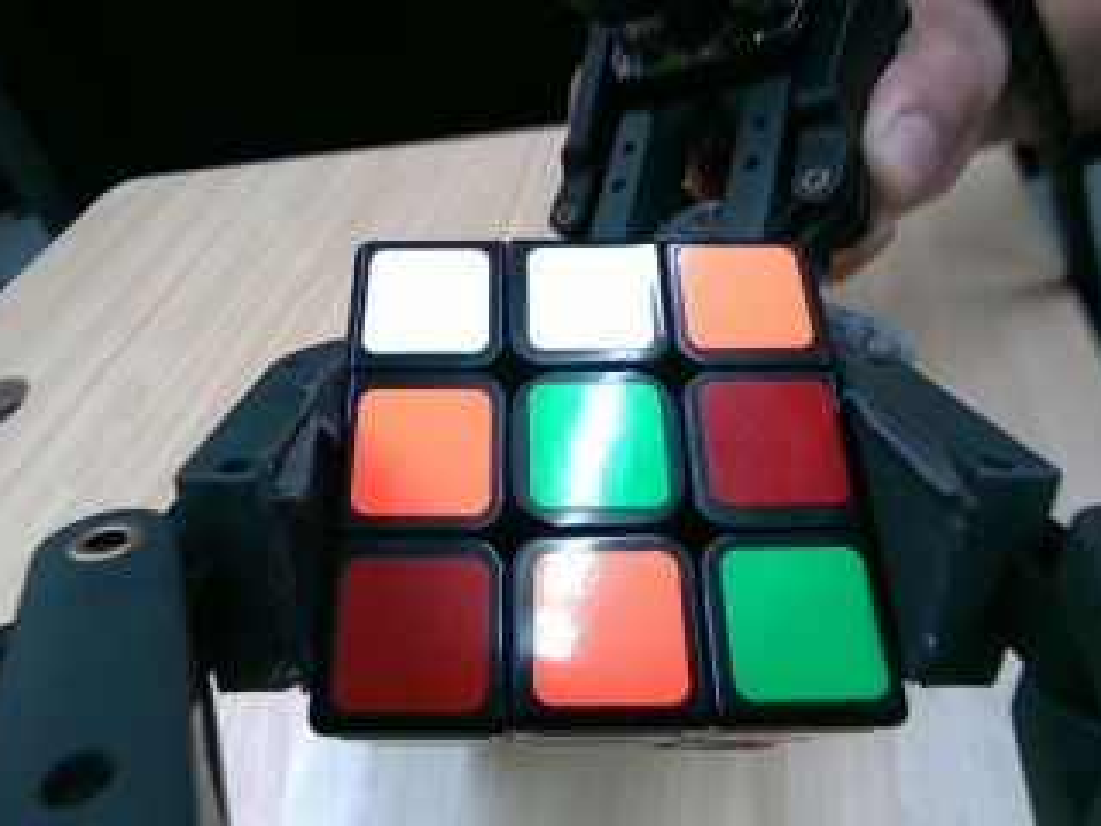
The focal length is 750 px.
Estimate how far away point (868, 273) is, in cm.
32.6
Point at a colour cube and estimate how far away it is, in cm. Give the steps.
Location: (607, 573)
Endpoints: (335, 489), (861, 497)
Span in the image = sqrt((861 - 335)^2 + (497 - 489)^2) = 526 px
True span ≈ 6.1 cm
Distance = focal length * true span / span in the image = 750 * 6.1 / 526 = 8.7 cm
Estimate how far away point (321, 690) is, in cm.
7.8
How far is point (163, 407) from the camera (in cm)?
36.6
